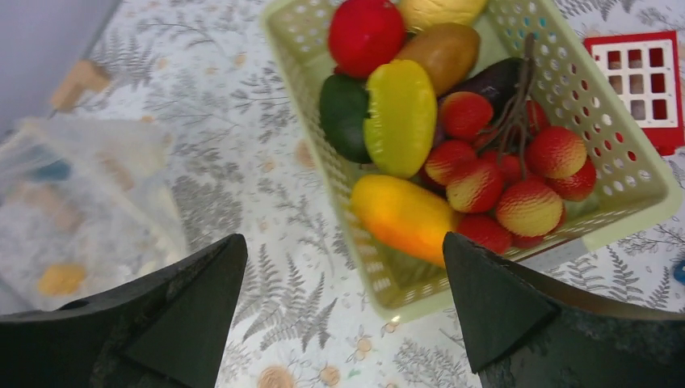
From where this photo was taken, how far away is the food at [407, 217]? roughly 27.4 centimeters
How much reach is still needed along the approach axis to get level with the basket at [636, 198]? roughly 7.6 centimeters
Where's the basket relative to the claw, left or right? right
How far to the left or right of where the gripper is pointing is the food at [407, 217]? right: 4.9 centimeters
